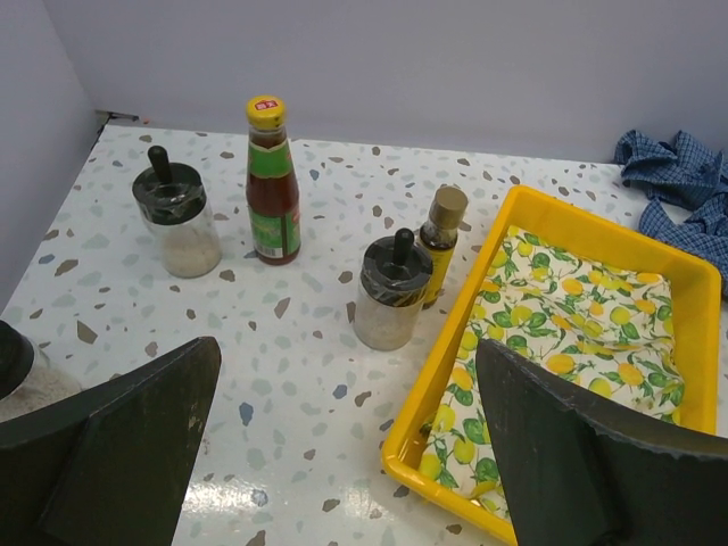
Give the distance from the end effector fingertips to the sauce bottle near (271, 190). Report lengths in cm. 30.1
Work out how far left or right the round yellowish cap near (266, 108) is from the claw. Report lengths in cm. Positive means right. -7.6
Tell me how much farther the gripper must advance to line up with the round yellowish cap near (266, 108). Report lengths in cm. 26.6
